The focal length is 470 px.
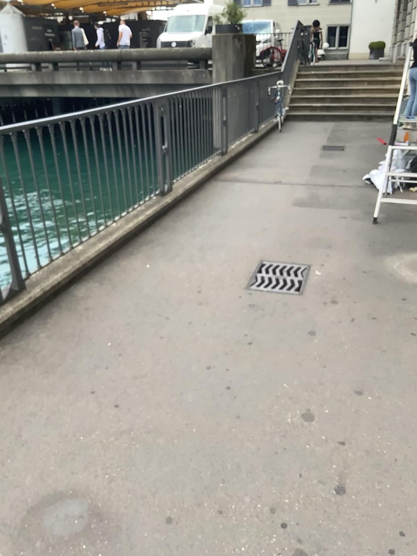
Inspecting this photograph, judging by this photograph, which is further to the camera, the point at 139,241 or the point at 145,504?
the point at 139,241

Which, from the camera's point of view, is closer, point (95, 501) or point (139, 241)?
point (95, 501)

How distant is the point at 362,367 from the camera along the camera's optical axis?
246 cm

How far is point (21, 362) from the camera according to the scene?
2578mm

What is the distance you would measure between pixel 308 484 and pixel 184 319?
141 cm

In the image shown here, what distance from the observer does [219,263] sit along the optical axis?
384 centimetres

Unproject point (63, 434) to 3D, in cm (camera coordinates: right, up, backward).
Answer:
(-64, -72, -206)

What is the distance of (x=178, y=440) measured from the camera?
2023 mm

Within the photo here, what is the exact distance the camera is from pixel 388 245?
4066 millimetres

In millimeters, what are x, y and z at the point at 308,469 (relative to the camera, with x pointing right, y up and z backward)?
(403, -789, -1866)

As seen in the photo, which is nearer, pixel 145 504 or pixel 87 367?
pixel 145 504

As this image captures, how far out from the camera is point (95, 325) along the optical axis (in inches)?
115

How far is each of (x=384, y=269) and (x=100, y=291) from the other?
217 centimetres

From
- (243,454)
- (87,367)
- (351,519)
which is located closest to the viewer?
(351,519)

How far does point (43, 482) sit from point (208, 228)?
3.11 m

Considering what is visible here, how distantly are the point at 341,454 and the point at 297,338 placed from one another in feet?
2.96

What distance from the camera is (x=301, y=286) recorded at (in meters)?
3.42

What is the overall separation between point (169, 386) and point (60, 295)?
1348 millimetres

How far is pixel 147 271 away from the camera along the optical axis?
12.1 feet

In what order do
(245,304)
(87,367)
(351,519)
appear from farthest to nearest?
1. (245,304)
2. (87,367)
3. (351,519)

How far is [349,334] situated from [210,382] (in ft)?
3.05

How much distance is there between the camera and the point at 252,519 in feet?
5.47

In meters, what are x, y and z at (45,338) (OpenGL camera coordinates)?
(-0.97, -0.40, -2.80)
